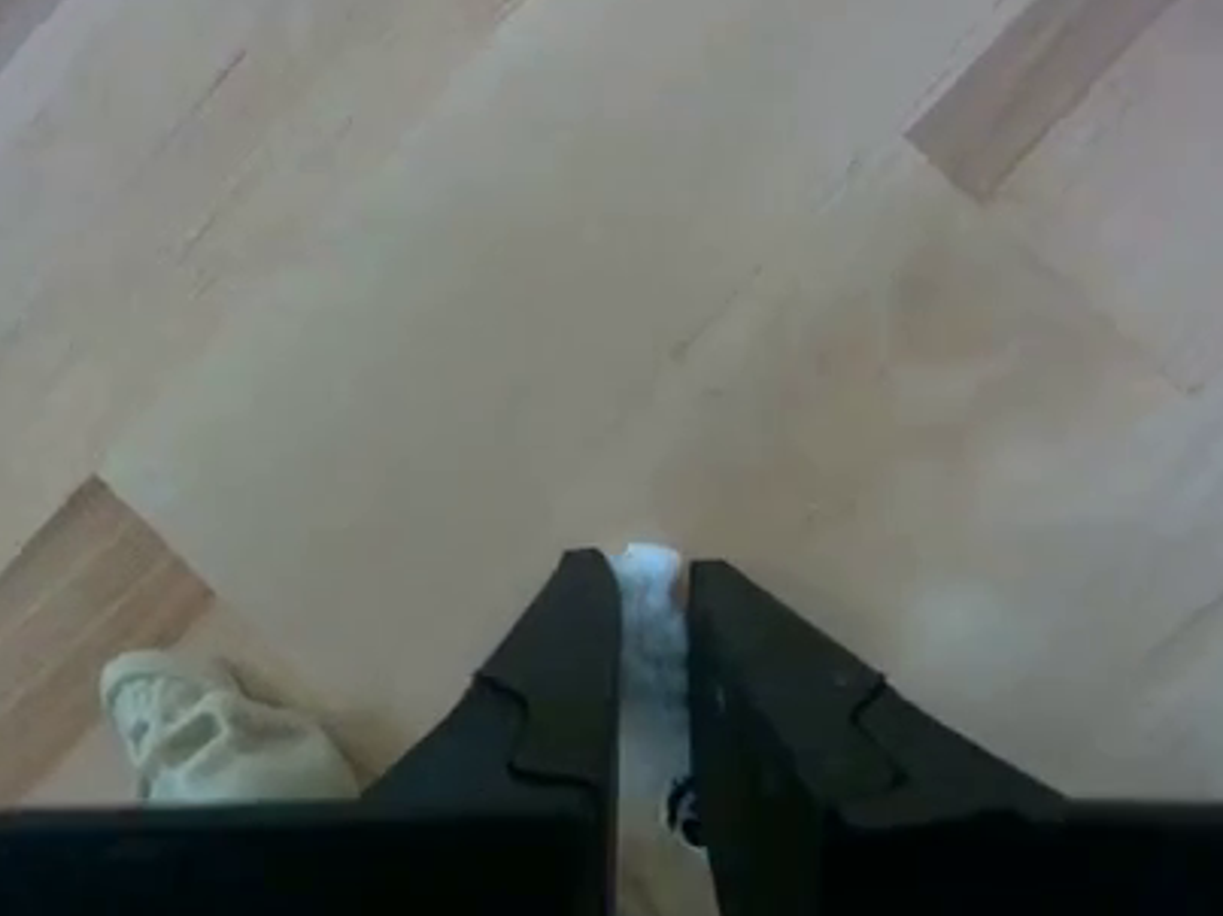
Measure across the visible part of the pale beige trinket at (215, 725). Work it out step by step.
True span ≈ 2.3 cm
Opposite edges: (118, 729), (324, 722)
Span in pixels = √((324 − 118)² + (729 − 722)²) = 206 px
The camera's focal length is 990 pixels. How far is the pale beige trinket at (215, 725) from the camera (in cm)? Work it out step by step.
Distance = focal length × true span / span in pixels = 990 × 2.3 / 206 = 11.1 cm
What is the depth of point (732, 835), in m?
0.08
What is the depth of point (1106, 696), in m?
0.11
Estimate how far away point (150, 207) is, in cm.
12.1
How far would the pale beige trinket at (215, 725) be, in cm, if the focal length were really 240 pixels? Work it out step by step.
Distance = focal length × true span / span in pixels = 240 × 2.3 / 206 = 2.7 cm
